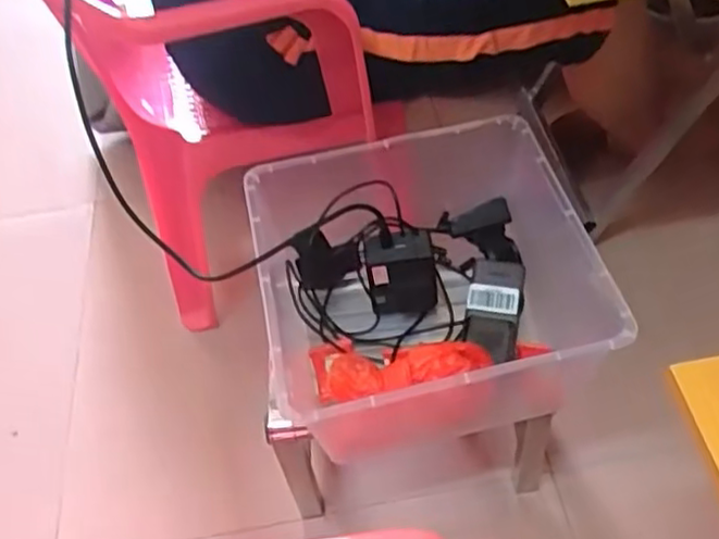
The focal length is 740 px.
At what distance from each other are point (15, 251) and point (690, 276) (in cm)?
111.1

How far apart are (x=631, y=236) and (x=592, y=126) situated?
0.310 m

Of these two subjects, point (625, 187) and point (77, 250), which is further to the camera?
point (77, 250)

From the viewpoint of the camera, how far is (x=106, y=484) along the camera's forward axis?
3.900ft

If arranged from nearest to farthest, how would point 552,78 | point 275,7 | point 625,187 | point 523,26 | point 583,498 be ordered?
point 275,7
point 523,26
point 583,498
point 625,187
point 552,78

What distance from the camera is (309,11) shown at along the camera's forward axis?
2.277ft

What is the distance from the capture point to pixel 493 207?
82.1 centimetres

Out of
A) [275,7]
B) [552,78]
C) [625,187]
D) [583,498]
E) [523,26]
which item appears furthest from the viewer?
[552,78]

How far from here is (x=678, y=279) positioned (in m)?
1.133

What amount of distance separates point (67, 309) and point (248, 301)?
1.224 feet

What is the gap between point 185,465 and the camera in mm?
1150

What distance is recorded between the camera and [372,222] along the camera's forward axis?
2.570ft

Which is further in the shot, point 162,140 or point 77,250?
point 77,250

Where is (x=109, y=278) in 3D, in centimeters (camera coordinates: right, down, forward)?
(-40.0, 1.5, 121.3)

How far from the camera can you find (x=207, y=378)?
1.118 m

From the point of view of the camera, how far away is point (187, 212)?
0.939 m

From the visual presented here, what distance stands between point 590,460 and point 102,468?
0.748 m

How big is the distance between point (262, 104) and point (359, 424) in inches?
15.35

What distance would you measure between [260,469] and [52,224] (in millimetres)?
546

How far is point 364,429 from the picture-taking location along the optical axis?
0.612 metres

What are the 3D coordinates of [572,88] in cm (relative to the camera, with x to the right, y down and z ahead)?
(37.1, -31.5, 127.1)

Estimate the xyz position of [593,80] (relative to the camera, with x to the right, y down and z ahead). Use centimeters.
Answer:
(40.3, -32.5, 125.7)

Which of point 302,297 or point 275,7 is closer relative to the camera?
point 275,7
